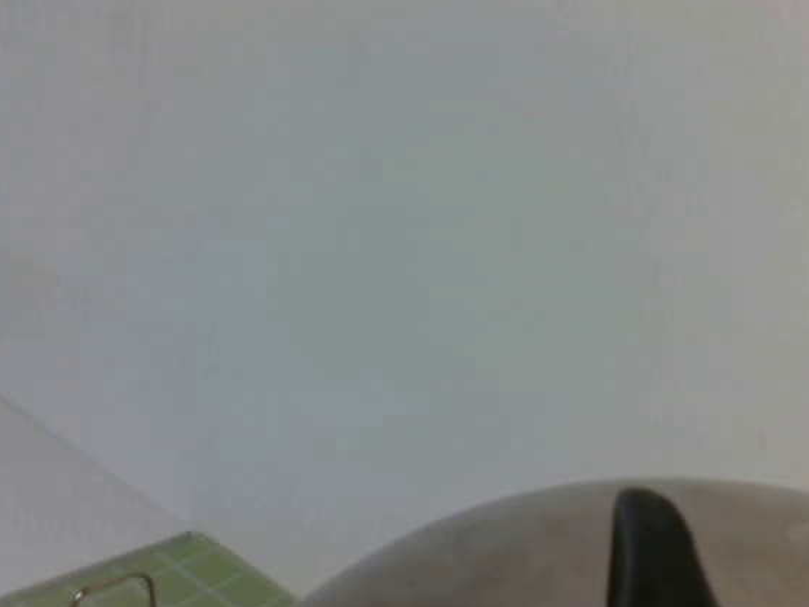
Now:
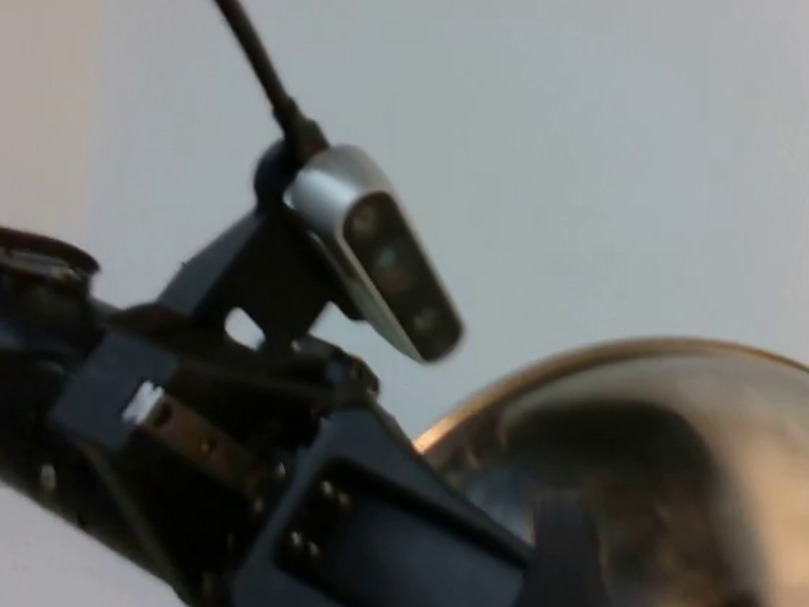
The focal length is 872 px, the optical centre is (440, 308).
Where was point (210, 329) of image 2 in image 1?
moved
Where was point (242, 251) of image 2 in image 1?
moved
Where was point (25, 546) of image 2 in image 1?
out of view
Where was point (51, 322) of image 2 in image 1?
moved
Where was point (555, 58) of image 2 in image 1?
out of view
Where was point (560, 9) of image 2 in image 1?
out of view
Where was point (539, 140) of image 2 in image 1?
out of view
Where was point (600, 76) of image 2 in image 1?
out of view
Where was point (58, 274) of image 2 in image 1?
moved
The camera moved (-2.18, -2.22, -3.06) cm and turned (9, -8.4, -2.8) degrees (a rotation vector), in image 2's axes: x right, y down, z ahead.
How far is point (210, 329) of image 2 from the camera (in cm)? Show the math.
In image 1: it moved, so can't triangulate
Depth ≈ 19.6 cm
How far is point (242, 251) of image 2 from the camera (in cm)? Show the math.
In image 1: it moved, so can't triangulate
Depth ≈ 19.5 cm
